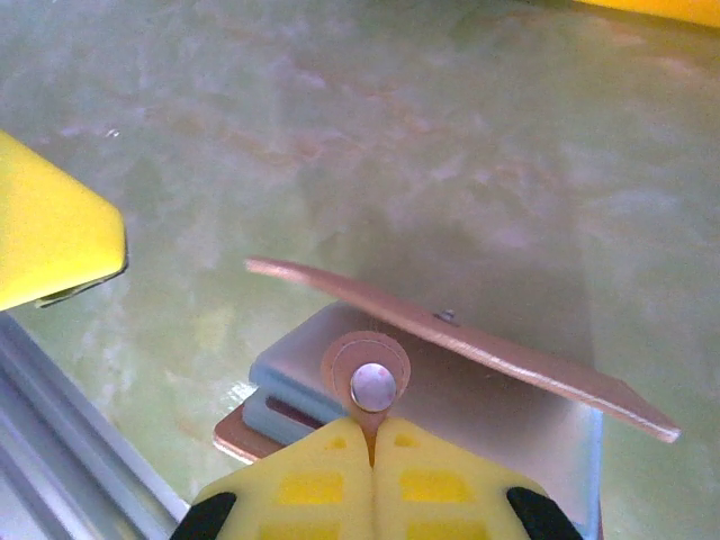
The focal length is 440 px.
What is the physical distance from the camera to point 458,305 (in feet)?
0.56

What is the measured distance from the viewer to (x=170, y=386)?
0.20 metres

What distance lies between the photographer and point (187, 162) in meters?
0.22

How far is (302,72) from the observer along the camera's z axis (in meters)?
0.21

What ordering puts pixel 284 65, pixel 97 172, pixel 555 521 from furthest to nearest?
pixel 97 172
pixel 284 65
pixel 555 521

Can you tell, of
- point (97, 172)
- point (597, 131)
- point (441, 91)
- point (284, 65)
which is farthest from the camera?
point (97, 172)

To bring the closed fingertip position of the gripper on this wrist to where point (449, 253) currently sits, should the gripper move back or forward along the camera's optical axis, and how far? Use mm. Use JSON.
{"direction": "forward", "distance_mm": 83}

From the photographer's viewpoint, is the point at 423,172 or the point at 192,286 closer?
the point at 423,172

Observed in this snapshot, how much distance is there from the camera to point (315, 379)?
11.6 centimetres

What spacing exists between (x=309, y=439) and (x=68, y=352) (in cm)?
20.2

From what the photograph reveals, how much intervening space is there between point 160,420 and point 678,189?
0.765 feet

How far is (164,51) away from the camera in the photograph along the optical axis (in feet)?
0.80

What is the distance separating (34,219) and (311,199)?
12.8 centimetres

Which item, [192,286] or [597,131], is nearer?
[597,131]

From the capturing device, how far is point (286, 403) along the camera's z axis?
11.9cm

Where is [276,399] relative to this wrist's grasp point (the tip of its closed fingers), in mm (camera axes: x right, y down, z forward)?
(-26, -1, 28)

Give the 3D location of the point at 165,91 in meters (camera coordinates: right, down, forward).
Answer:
(-0.108, -0.098, 0.238)

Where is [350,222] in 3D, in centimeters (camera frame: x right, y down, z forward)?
(-0.6, -2.1, 19.1)

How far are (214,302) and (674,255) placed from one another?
0.19 meters

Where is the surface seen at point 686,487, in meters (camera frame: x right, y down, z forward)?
(0.104, 0.069, 0.139)

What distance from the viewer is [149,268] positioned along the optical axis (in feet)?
0.72

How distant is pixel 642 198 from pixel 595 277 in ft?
0.11

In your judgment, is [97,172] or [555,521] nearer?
[555,521]

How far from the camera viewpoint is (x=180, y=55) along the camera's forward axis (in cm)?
24.1

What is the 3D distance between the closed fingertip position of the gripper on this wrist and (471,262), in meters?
0.10

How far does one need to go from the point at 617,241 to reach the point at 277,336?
0.458 feet

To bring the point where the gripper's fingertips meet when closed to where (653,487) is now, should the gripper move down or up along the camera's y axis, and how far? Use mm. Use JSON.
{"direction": "down", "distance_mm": 34}
